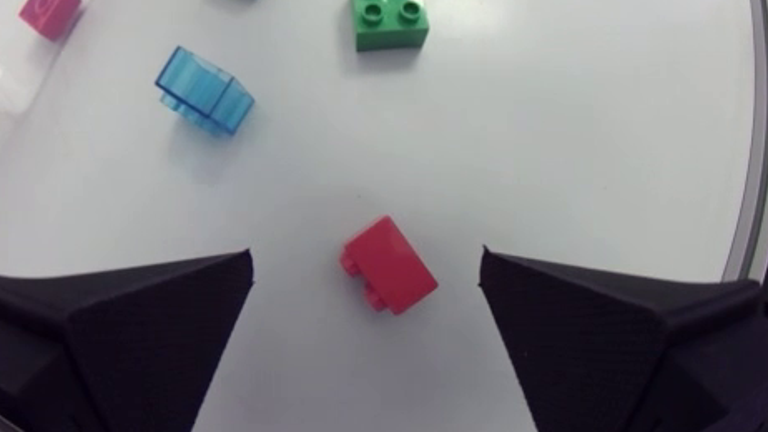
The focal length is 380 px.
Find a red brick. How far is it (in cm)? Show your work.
Location: (389, 266)
Edges: (364, 286), (413, 249)
Size in the image = √((413 − 364)² + (286 − 249)²) = 61 px
Real size ≈ 2.2 cm
Depth = focal length × real size / size in the image = 380 × 2.2 / 61 = 13.7 cm
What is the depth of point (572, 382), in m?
0.06
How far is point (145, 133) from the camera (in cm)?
16.2
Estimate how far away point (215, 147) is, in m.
0.16
